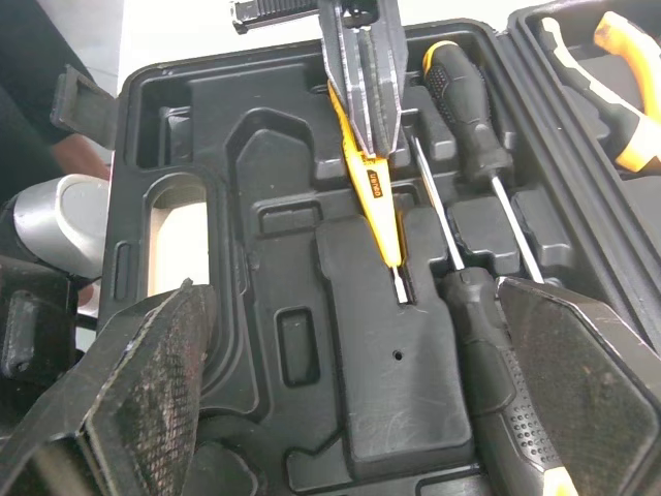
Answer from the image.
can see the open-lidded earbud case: false
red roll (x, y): not in view
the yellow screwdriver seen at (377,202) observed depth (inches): 6.6
